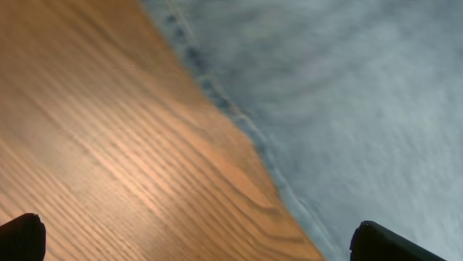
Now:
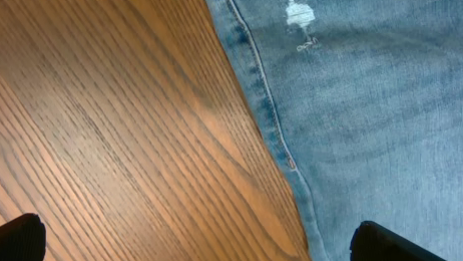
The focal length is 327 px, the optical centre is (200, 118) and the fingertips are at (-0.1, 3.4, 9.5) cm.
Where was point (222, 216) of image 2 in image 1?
[187, 178]
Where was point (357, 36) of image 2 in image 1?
out of view
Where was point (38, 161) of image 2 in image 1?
out of view
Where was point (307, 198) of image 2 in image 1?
[264, 145]
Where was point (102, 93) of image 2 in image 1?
[39, 75]
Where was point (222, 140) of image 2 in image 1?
[166, 100]
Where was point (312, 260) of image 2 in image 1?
[287, 209]
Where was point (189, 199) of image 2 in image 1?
[149, 165]
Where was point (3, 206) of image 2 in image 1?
out of view
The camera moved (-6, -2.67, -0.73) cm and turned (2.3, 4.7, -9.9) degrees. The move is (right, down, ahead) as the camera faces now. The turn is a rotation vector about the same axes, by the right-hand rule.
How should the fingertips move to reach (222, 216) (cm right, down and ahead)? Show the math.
Match in image 1: (187, 178)
Lens distortion: small
Without the rotation = (187, 178) rotated by (-2.3, -4.7, 9.9) degrees = (148, 187)
Shift in x = 148 − 222 = -74 px
Pixels from centre = 148 − 200 = -52 px
Depth = (focal length × move right − pixels from centre × move ahead) / shift = (327 × (-6) − (-52) × (-0.73)) / (-74) = (-1962 − 37.96) / (-74) = -1999.96 / (-74) = 27.0 cm
Right of the camera = (x − centre x) × depth / focal length = (222 − 200) × 27.0 / 327 = 1.8 cm
Down from the camera = (y − centre y) × depth / focal length = (216 − 118) × 27.0 / 327 = 8.1 cm
Offset = (right, down, depth) − fingertips = (1.8, 8.1, 27.0) − (-0.1, 3.4, 9.5) = (1.9, 4.7, 17.5) cm
Would the fingertips close on that exact spot? no
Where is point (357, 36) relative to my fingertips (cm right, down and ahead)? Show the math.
Match in image 1: out of view, so can't triangulate
Estimated depth ≈ 21.6 cm
Right of the camera = (x − centre x) × depth / focal length = (357 − 200) × 21.6 / 327 = 10.4 cm
Down from the camera = (y − centre y) × depth / focal length = (36 − 118) × 21.6 / 327 = -5.4 cm
Offset = (right, down, depth) − fingertips = (10.4, -5.4, 21.6) − (-0.1, 3.4, 9.5) = (10.5, -8.8, 12.1) cm
Would the fingertips close on that exact spot? no
